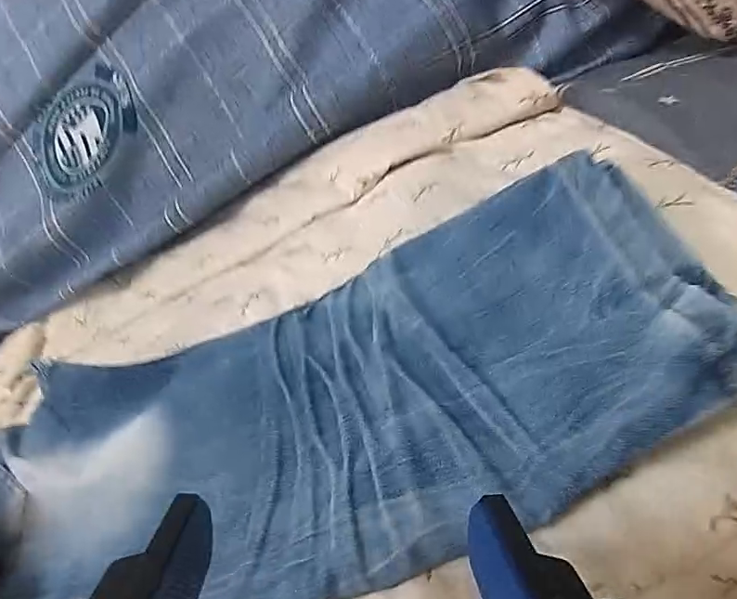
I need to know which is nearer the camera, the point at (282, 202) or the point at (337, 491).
the point at (337, 491)

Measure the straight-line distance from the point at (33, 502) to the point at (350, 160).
356 millimeters

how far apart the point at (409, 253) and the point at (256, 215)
252 millimeters

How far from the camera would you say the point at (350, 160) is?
467 millimeters

